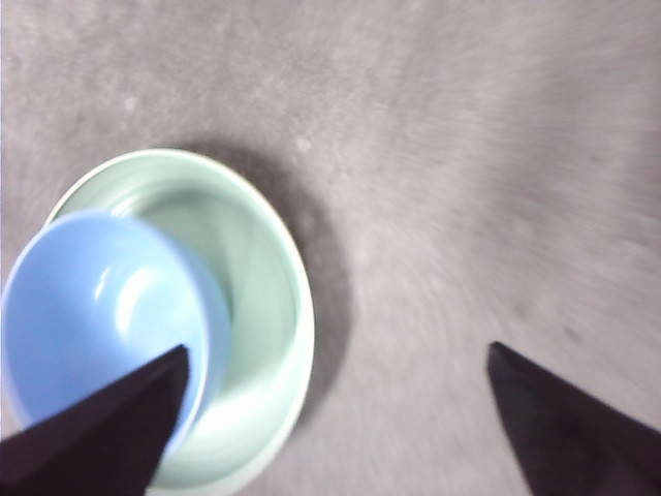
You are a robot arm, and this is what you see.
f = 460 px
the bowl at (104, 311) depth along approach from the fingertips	148 mm
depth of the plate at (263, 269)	261 mm
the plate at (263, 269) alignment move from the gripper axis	43 mm to the left, 34 mm down
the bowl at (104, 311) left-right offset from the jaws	143 mm to the left
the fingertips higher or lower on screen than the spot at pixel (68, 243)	lower
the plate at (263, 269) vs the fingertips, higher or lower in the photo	higher
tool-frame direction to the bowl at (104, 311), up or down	down
